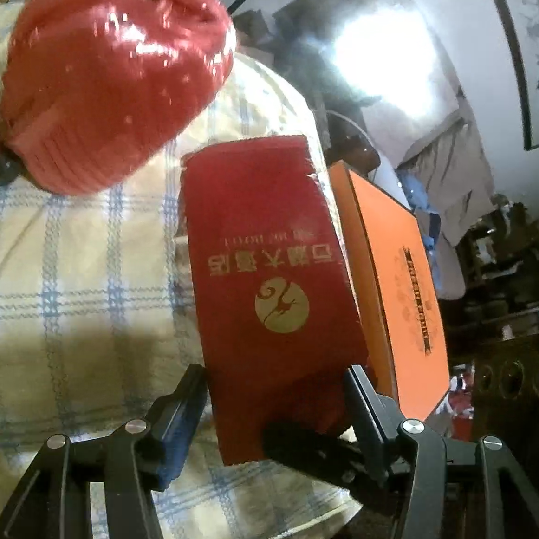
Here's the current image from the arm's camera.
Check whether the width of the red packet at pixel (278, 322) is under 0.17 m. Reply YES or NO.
YES
